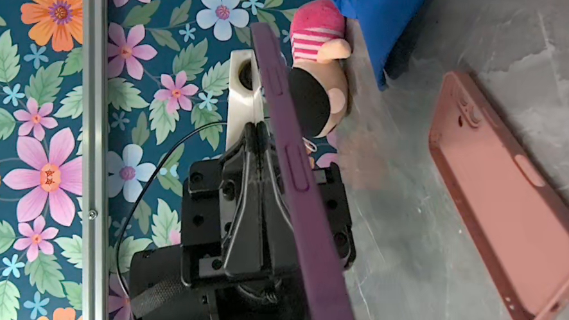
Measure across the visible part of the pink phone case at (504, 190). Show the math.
Physical size ≈ 15.7 cm
Endpoints: (446, 76), (564, 306)
Apparent size = √((564 - 446)² + (306 - 76)²) = 259 px
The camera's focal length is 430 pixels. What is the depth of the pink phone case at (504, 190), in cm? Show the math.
Distance = focal length × physical size / apparent size = 430 × 15.7 / 259 = 26.1 cm
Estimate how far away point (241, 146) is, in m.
0.237
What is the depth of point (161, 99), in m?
0.746
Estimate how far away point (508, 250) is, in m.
0.263
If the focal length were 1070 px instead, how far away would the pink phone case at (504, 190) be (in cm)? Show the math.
Distance = focal length × physical size / apparent size = 1070 × 15.7 / 259 = 64.9 cm
